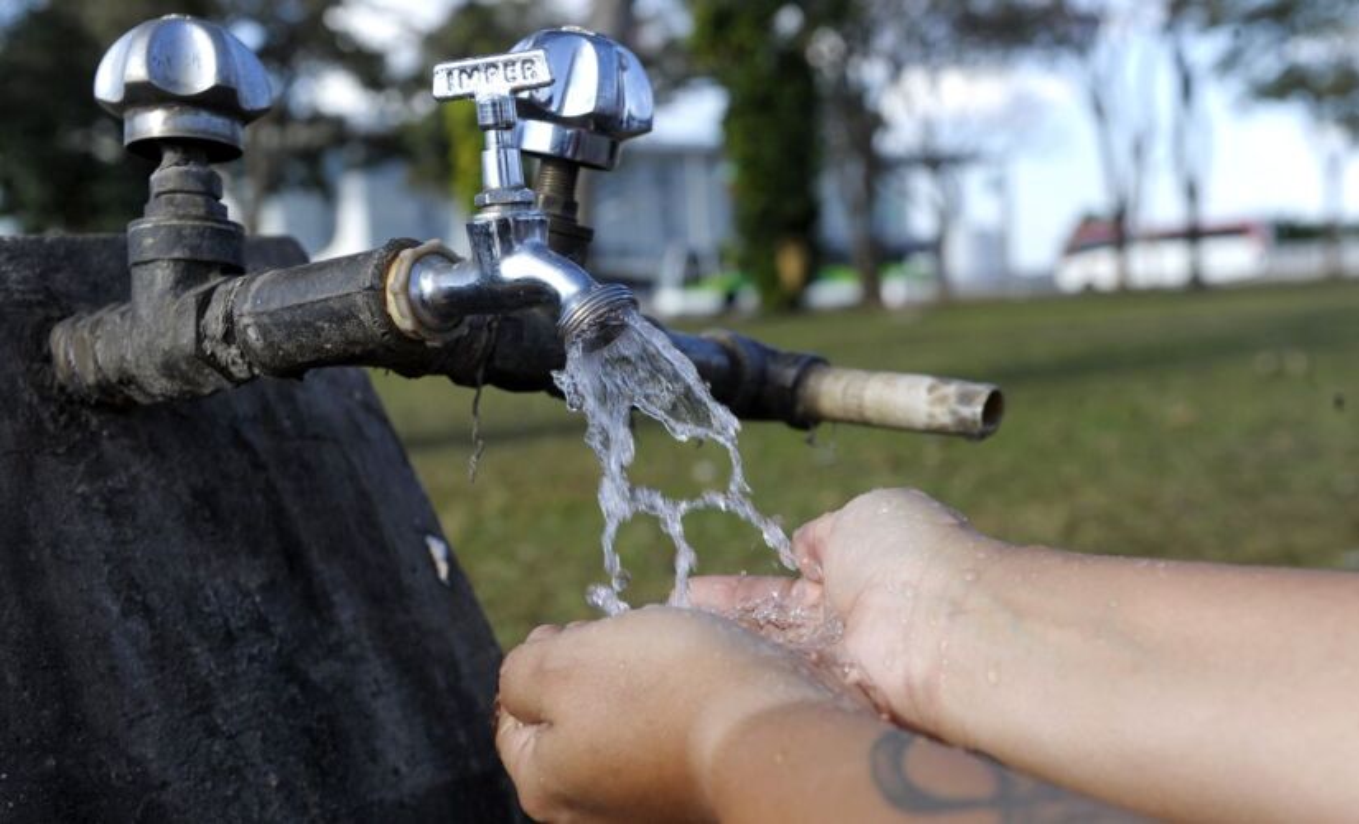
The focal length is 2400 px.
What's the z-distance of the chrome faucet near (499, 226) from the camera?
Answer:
That's 75.3cm.
